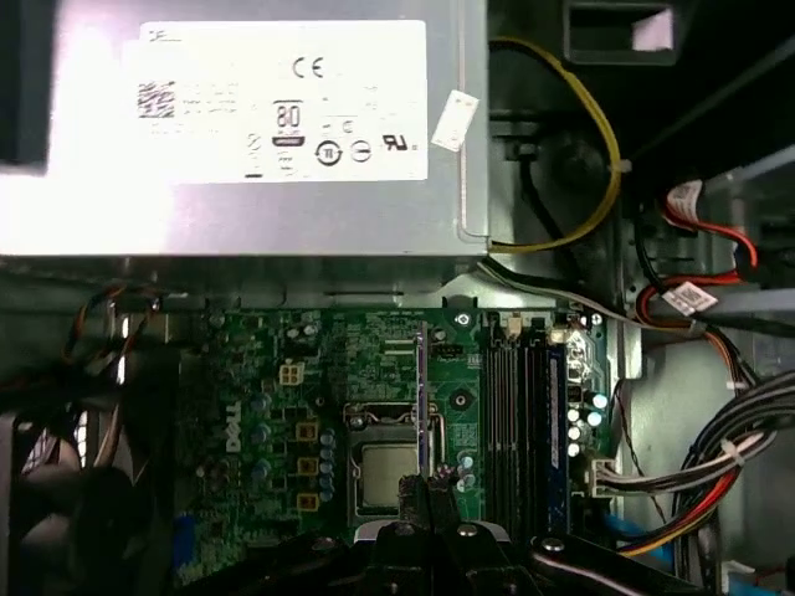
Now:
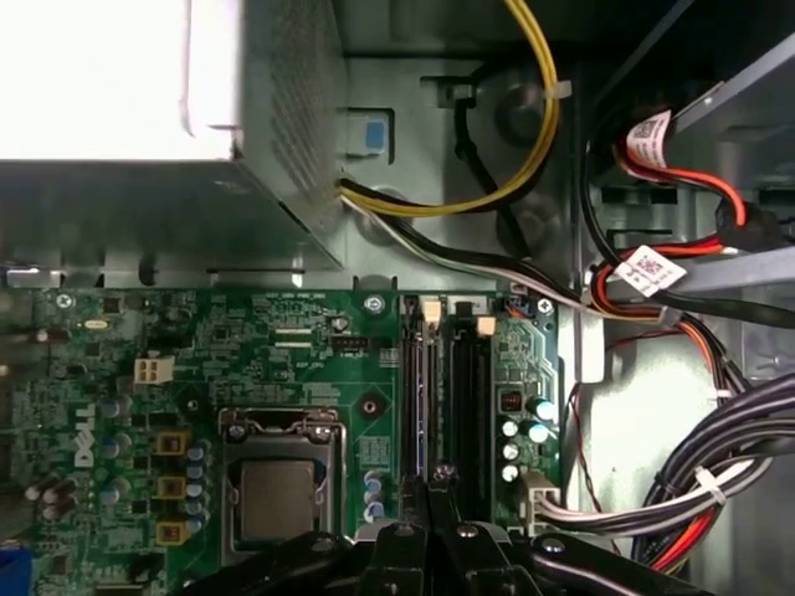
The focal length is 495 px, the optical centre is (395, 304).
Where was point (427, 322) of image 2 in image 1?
[510, 333]
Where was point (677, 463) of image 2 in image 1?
[706, 437]
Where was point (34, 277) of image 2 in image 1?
[185, 300]
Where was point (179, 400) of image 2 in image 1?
[308, 397]
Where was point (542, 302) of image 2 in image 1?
[594, 316]
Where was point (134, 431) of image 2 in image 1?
[273, 422]
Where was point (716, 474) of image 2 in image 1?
[736, 444]
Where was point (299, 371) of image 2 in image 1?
[404, 373]
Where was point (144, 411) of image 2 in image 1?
[281, 406]
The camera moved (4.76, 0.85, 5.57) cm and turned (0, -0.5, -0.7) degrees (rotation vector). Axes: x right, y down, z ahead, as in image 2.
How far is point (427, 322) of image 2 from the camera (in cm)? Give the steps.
In image 1: (510, 333)
Lens distortion: small
Corrected for the turn = (510, 333) rotated by (0, 0.5, 0.7) degrees = (514, 334)
Parallax in x = 514 - 427 = 87 px
Pixels from centre = 514 - 395 = 119 px
Depth = (focal length · move right - pixels from centre · move ahead) / parallax = (495 · 4.76 - 119 · 5.57) / 87 = (2356.2 - 662.83) / 87 = 1693.37 / 87 = 19.5 cm
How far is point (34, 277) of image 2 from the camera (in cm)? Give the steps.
In image 1: (185, 300)
Lens distortion: small
Corrected for the turn = (185, 300) rotated by (0, 0.5, 0.7) degrees = (190, 297)
Parallax in x = 190 - 34 = 156 px
Pixels from centre = 190 - 395 = -205 px
Depth = (focal length · move right - pixels from centre · move ahead) / parallax = (495 · 4.76 - (-205) · 5.57) / 156 = (2356.2 - (-1141.85)) / 156 = 3498.05 / 156 = 22.4 cm
